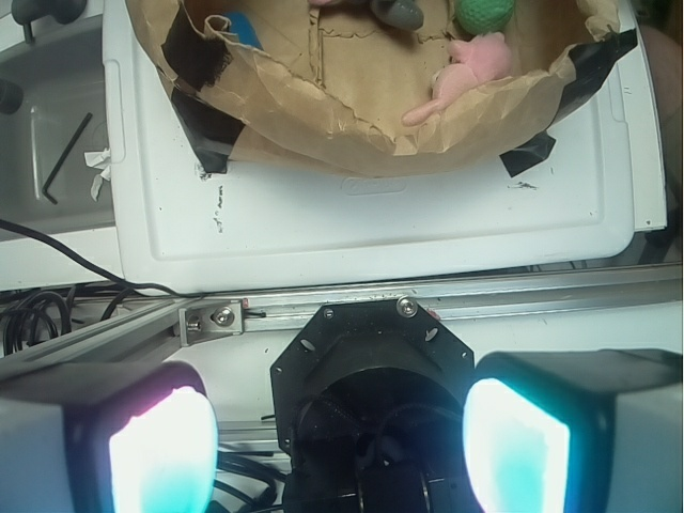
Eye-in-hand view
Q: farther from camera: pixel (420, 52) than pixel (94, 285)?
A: No.
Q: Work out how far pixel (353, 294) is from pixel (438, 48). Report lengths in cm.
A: Around 21.6 centimeters.
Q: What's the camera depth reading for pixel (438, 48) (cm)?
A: Around 28.0 centimeters.
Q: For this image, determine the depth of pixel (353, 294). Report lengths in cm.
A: Around 30.5 centimeters.
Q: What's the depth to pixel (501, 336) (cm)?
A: Around 30.5 centimeters.
